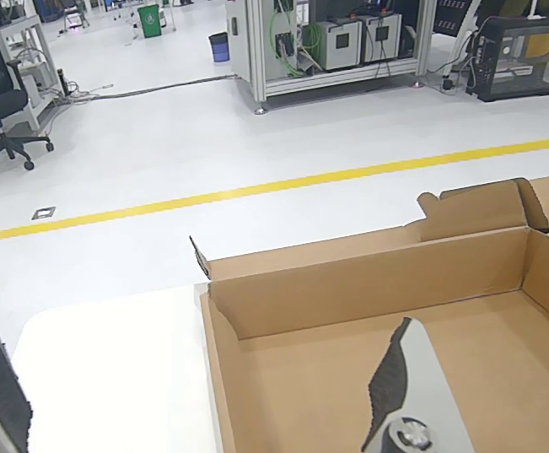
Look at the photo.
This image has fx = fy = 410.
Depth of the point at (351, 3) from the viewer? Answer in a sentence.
Its depth is about 3.55 meters.
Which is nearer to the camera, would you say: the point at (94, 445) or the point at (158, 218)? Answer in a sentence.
The point at (94, 445) is the nearer one.
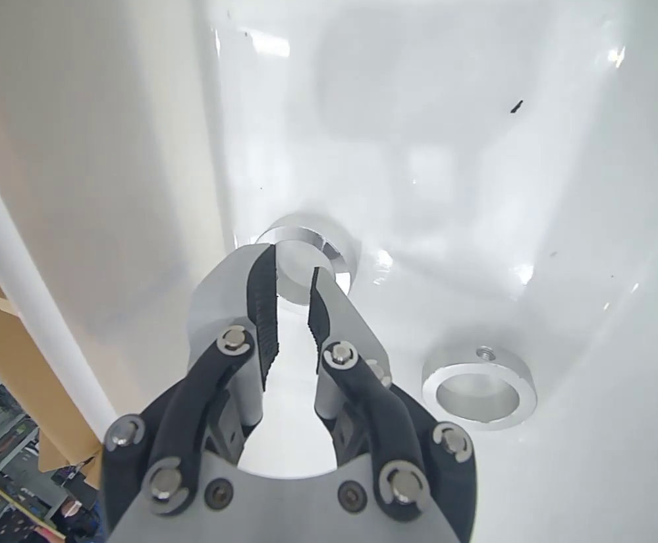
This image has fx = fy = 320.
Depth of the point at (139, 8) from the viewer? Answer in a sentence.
Its depth is about 0.12 meters.
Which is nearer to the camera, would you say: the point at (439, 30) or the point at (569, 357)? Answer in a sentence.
The point at (439, 30) is the nearer one.
